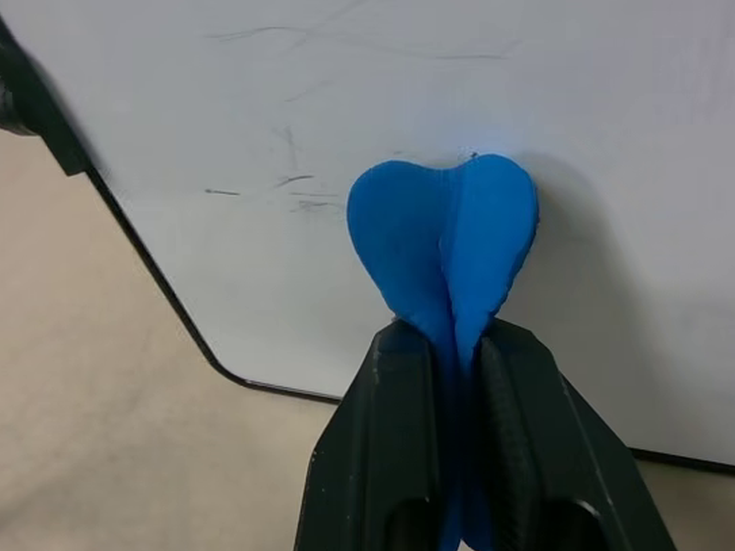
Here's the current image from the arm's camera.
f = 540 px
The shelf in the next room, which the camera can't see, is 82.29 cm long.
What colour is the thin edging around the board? Black
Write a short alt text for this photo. A gripper with blue-tipped fingers held closed above a scuffed white board with a dark edge.
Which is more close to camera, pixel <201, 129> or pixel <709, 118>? pixel <709, 118>
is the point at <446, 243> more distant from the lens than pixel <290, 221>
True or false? false
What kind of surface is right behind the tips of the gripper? A white board with dark scuff marks
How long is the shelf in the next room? The shelf in the next room is 82.29 cm long.
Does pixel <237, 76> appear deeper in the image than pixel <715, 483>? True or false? false
